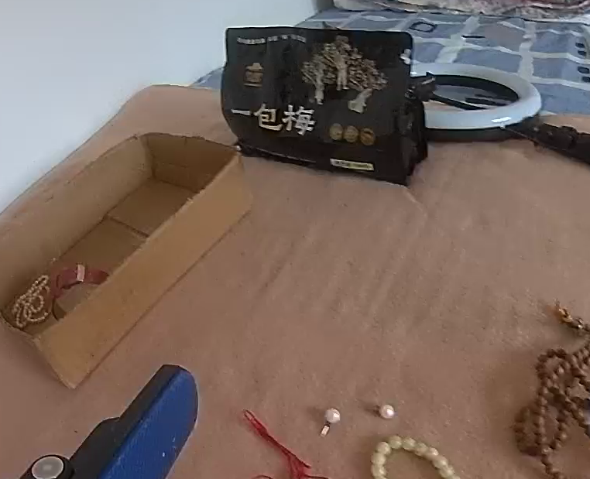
Quick one: the black snack bag at (320, 98) nearer the lens than the cardboard box at (200, 203)?
=> no
How far is the spot at pixel (78, 189) from me, looking through this camera? (Unit: inches)
=> 18.8
From the camera's point of view, which is nearer: the spot at pixel (369, 51) or the red-strap watch at (80, 278)?
=> red-strap watch at (80, 278)
So how far is the cardboard box at (200, 203) from the black snack bag at (320, 98)? (Unit: inches)
=> 6.9
The spot at pixel (47, 97) or the spot at pixel (466, 33): which one is nearer the camera?
=> spot at pixel (47, 97)
distance from camera to the spot at pixel (98, 312)? (Unit: inches)
=> 13.1
Depth ordering question: the spot at pixel (560, 18) in front of the spot at pixel (214, 358) relative to the camera?
=> no
